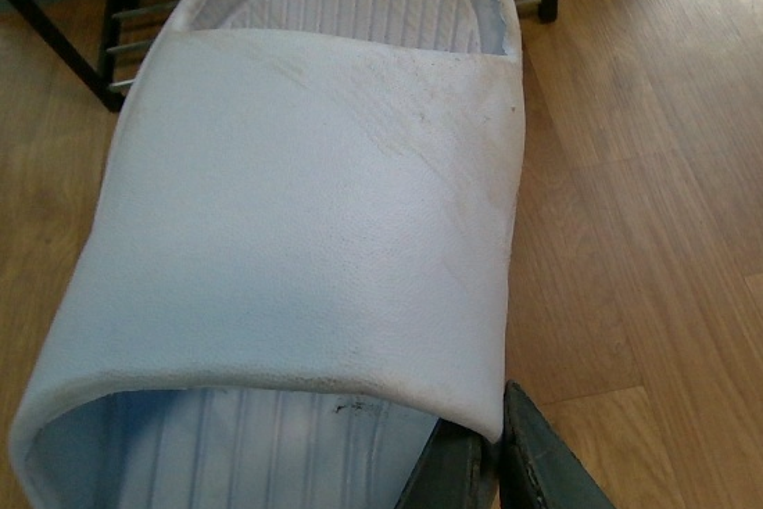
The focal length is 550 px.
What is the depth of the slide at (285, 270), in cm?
8.9
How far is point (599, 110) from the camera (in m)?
0.61
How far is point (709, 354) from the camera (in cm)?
49.1
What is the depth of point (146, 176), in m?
0.09
